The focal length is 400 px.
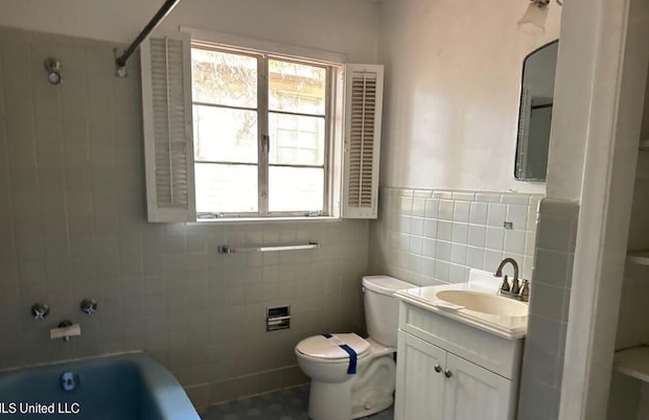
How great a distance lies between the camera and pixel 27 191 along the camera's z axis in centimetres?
200

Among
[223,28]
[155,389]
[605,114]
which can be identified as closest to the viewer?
[605,114]

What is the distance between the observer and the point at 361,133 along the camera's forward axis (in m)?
2.74

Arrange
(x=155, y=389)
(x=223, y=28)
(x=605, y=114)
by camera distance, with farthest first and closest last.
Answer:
(x=223, y=28) > (x=155, y=389) > (x=605, y=114)

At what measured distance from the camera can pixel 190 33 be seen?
2.24 m

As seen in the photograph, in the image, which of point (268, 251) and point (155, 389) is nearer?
point (155, 389)

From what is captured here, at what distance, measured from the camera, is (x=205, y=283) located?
244 cm

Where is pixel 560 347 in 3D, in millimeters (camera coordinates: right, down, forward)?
(780, 454, 1308)

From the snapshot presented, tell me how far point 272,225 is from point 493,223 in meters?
1.34

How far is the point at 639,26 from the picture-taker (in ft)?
3.73

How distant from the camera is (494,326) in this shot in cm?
148

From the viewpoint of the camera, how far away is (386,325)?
2.49 metres

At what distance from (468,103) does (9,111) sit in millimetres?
2363

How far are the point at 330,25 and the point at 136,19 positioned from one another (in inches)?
47.9

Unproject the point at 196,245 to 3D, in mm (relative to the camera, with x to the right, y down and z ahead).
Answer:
(-772, 212, 2392)

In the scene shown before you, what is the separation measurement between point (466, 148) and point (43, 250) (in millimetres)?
2328

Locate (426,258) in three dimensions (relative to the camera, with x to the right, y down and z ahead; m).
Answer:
(0.64, 0.30, 2.48)

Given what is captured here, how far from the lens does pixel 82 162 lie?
2.10 meters

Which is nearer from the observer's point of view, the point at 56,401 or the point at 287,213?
the point at 56,401

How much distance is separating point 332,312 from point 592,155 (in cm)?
205

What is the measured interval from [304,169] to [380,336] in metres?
1.24

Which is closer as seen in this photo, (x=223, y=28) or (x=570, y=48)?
(x=570, y=48)

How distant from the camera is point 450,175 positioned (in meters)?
2.32
